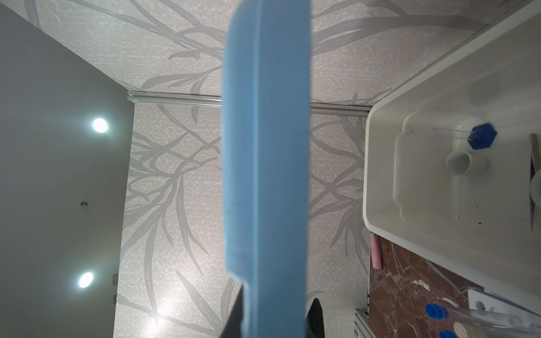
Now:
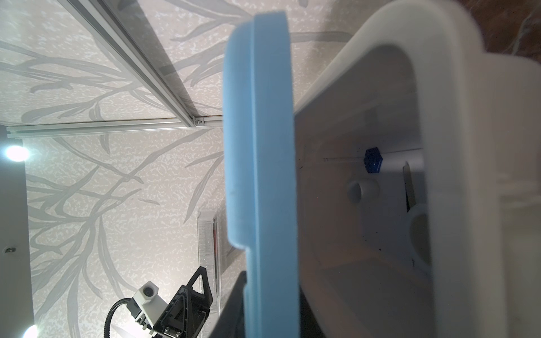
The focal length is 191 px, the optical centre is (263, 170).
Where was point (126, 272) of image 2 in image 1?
[195, 227]
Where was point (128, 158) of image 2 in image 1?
[211, 129]
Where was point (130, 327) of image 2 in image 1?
[191, 277]
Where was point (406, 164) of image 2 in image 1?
[532, 133]
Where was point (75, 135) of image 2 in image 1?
[174, 104]
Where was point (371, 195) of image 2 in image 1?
[478, 167]
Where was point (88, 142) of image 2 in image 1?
[182, 111]
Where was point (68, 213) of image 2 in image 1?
[158, 168]
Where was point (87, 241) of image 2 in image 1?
[169, 194]
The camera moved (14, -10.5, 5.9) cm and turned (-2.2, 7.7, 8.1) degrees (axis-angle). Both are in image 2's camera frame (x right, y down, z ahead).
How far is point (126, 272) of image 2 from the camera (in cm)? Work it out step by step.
In image 1: (195, 227)
Lens distortion: small, but non-square pixels can throw off triangulation
Depth by eye ≈ 66.4 cm
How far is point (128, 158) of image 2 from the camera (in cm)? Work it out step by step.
In image 1: (211, 129)
Lens distortion: small
Corrected for the turn = (211, 129) rotated by (2.2, -7.7, -8.1) degrees = (175, 129)
Parallax in x = 175 - 128 = 47 px
Pixels from centre = 175 - 263 = -88 px
Depth = (focal length * move right - pixels from centre * move ahead) / parallax = (191 * 14 - (-88) * 5.9) / 47 = (2674 - (-519.2)) / 47 = 3193.2 / 47 = 67.9 cm
